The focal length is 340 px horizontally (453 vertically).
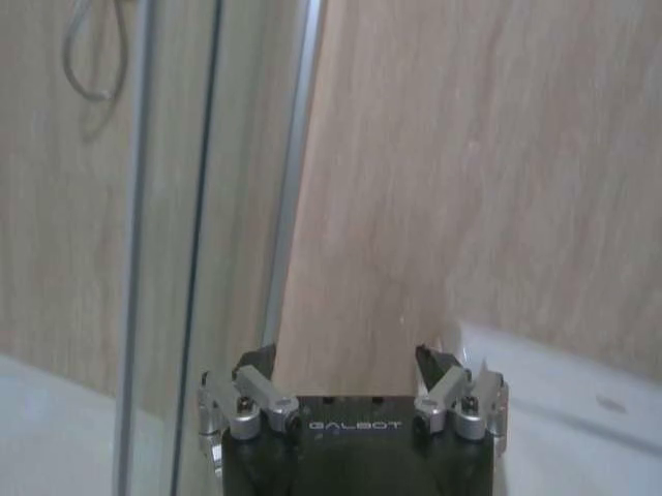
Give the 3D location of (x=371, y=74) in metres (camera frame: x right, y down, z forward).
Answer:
(0.077, -0.285, 0.717)

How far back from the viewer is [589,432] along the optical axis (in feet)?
1.57

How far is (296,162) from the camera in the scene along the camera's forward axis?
738 mm

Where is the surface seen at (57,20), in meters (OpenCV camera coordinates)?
(-0.673, -0.423, 0.810)

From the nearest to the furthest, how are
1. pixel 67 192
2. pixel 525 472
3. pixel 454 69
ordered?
pixel 525 472, pixel 454 69, pixel 67 192

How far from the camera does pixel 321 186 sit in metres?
0.78

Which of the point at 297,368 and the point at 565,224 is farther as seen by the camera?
the point at 297,368

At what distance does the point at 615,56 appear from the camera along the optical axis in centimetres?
65.2

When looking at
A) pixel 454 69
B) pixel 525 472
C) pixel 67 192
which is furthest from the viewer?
pixel 67 192

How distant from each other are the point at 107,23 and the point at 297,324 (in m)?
0.71

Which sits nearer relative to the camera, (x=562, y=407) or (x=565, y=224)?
(x=562, y=407)

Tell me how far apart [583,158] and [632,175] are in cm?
9.8

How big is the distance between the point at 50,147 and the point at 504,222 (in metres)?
1.13

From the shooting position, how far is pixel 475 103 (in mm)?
700

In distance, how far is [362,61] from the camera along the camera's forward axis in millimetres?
715

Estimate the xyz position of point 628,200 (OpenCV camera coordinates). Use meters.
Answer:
(0.607, -0.081, 0.693)

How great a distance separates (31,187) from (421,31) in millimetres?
1027

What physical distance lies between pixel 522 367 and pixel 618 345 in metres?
0.38

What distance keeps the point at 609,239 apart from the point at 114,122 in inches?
46.41

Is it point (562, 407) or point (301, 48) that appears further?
point (301, 48)

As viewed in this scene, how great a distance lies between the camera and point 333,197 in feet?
2.54

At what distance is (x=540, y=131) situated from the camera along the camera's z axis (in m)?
0.69

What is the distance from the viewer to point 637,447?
1.550 feet
